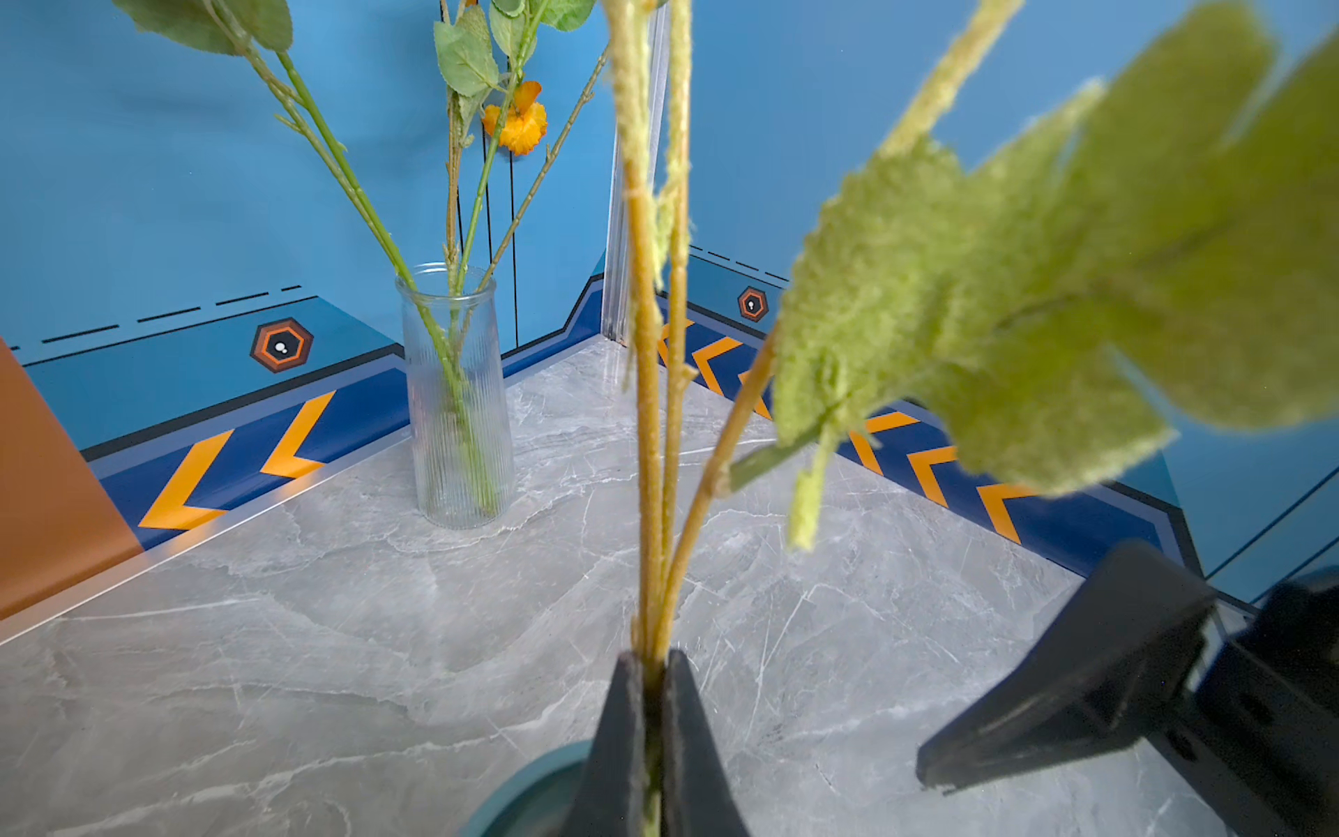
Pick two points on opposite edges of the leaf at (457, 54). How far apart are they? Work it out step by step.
Actual size ≈ 3.6 cm
Edges: (438, 60), (491, 46)
Size in pixels = √((491 − 438)² + (60 − 46)²) = 55 px
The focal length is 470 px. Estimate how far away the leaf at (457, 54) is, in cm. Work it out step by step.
Depth = focal length × actual size ÷ size in pixels = 470 × 3.6 ÷ 55 = 30.8 cm
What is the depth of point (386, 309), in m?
0.47
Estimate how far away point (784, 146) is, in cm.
55.8
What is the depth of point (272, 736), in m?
0.28
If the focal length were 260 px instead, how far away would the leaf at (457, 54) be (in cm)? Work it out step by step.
Depth = focal length × actual size ÷ size in pixels = 260 × 3.6 ÷ 55 = 17.0 cm
